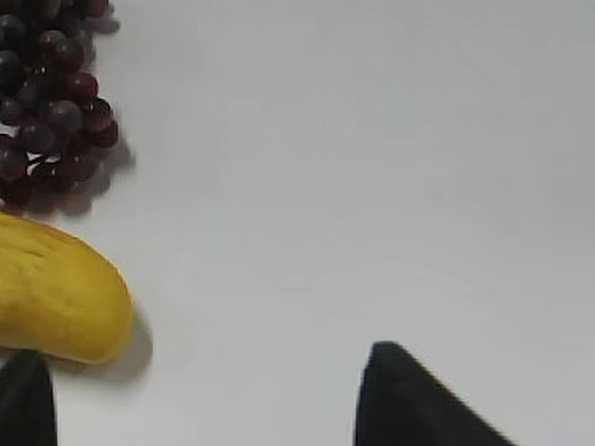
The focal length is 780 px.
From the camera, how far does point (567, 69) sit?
0.513m

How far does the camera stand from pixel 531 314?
1.297ft

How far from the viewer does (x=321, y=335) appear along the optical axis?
14.89 inches

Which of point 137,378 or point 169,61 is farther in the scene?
point 169,61

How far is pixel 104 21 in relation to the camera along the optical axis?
19.93 inches

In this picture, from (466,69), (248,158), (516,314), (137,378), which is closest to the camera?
(137,378)

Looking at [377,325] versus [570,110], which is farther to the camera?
[570,110]

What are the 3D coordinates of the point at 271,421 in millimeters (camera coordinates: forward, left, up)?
(349, 11, -89)

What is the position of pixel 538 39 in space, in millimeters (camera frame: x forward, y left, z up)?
(531, -154, 118)

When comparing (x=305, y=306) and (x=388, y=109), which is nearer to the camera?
(x=305, y=306)

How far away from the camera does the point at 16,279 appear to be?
323mm

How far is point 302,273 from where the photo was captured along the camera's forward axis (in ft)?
1.314

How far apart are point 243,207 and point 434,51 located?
177 mm

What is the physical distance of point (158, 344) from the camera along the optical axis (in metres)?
0.368

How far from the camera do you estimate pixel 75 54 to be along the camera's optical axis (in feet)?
1.419

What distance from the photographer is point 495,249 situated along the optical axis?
0.420 metres

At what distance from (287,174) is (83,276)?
0.147 m

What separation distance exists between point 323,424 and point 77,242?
13.8cm

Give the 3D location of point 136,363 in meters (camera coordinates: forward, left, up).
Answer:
(0.361, 0.076, -0.066)

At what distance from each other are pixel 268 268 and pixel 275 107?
117 millimetres

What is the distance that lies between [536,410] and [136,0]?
354 mm

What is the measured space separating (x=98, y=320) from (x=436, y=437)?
25.6 cm

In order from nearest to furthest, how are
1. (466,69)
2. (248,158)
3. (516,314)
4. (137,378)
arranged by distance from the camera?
(137,378) → (516,314) → (248,158) → (466,69)
